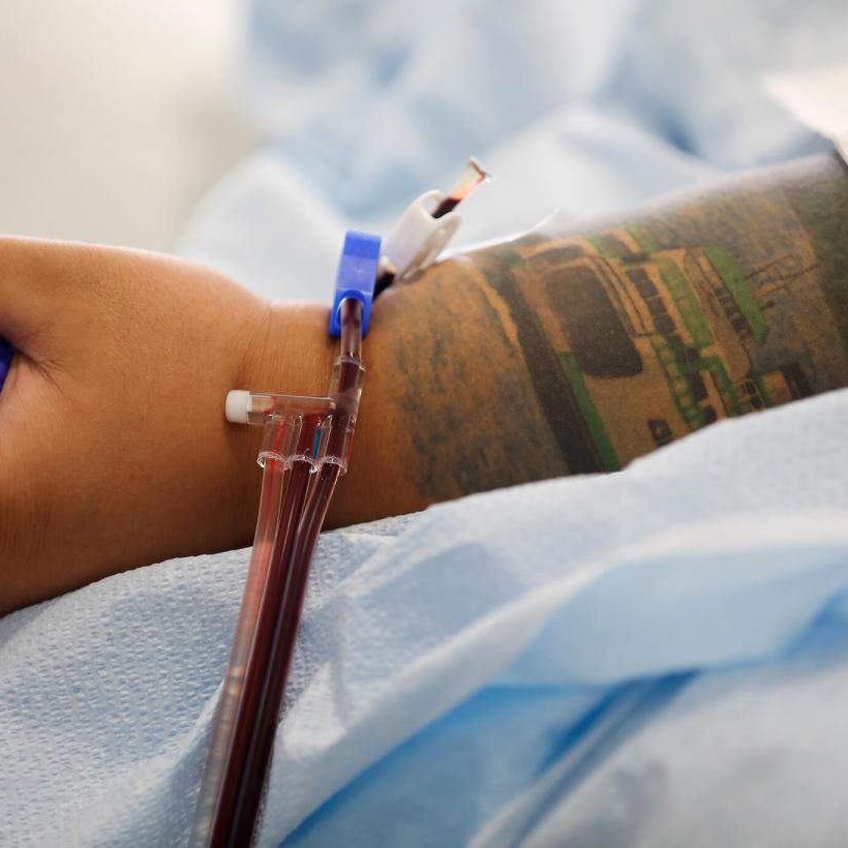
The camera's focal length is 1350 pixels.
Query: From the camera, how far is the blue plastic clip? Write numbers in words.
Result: Twenty-eight centimetres.
